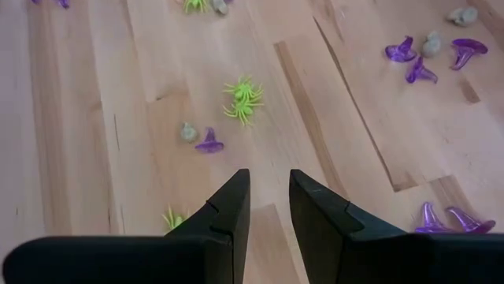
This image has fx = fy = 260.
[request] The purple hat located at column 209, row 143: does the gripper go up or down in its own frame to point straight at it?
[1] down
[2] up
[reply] 1
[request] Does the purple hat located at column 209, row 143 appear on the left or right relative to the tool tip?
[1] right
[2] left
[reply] 2
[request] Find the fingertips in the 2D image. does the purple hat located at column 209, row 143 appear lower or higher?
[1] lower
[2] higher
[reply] 2
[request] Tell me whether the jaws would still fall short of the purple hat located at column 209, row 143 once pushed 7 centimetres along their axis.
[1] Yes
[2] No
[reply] 1
